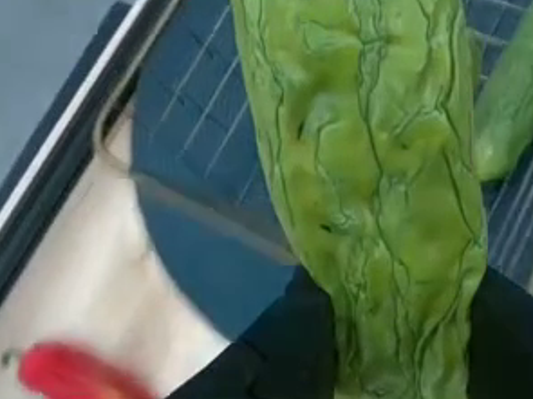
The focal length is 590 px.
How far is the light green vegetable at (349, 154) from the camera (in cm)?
9.0
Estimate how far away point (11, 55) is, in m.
1.565
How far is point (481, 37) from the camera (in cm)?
40.0
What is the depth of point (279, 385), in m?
0.063
